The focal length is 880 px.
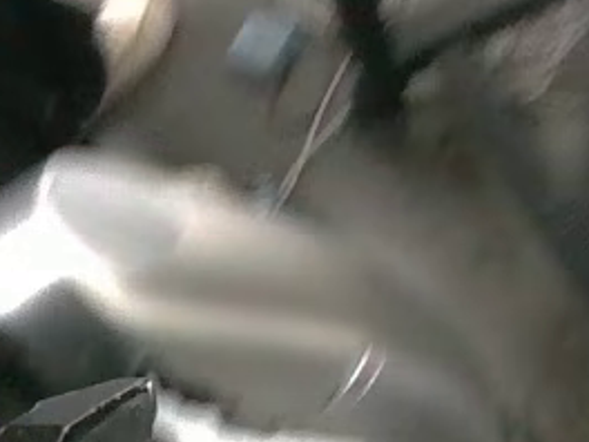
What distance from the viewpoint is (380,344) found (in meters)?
0.43

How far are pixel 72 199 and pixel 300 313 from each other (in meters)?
0.12

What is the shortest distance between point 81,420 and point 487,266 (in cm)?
86.7

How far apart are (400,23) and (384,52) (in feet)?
0.12

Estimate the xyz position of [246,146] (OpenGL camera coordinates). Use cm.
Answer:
(-5.7, 8.8, -107.7)

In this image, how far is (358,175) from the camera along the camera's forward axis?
3.320 feet

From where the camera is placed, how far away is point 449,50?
996 millimetres

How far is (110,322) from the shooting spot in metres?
0.32

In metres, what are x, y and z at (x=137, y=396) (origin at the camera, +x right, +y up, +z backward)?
(-0.019, -0.021, -0.103)

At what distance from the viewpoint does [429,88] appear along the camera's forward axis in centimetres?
103.2

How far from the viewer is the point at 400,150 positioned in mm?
1009

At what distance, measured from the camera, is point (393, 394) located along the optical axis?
17.66 inches

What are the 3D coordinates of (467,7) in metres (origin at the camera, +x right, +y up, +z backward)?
(0.186, 0.226, -0.964)

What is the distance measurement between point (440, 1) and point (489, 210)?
242 mm

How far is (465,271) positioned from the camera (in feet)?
3.04

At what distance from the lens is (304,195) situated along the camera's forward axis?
40.11 inches
